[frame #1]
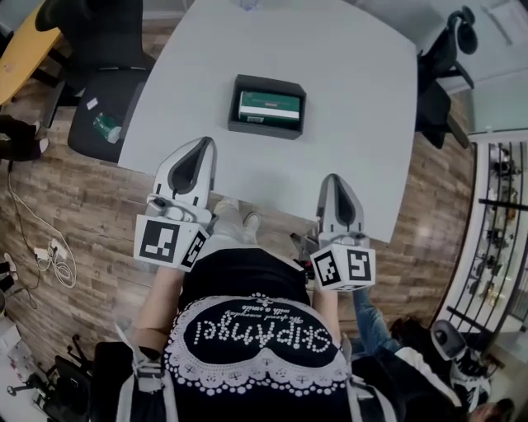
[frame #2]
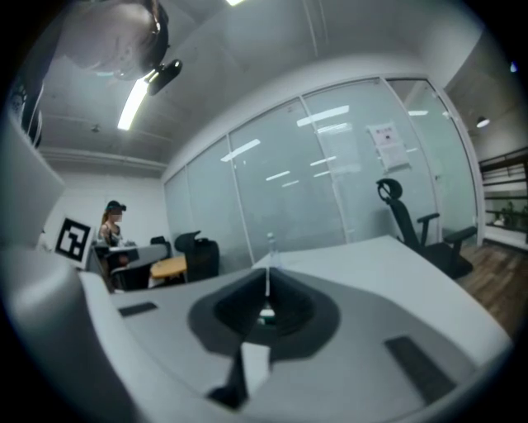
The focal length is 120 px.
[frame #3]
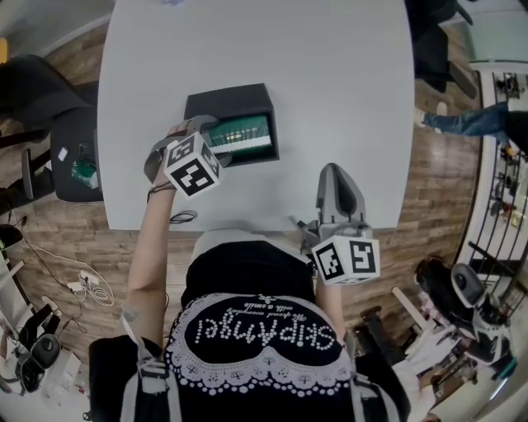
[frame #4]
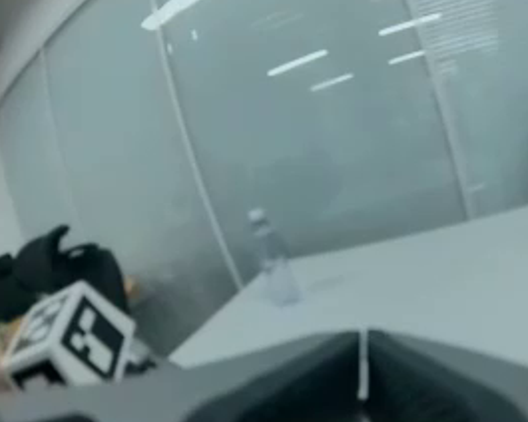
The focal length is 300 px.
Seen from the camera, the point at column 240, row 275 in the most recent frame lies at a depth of 1.47 metres.
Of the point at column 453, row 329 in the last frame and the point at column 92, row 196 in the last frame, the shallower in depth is the point at column 453, row 329 in the last frame.
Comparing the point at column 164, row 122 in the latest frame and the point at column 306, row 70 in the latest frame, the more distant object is the point at column 164, row 122 in the latest frame.
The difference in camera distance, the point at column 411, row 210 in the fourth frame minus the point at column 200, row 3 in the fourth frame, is -0.19 metres.
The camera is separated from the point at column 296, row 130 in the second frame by 1.20 metres.
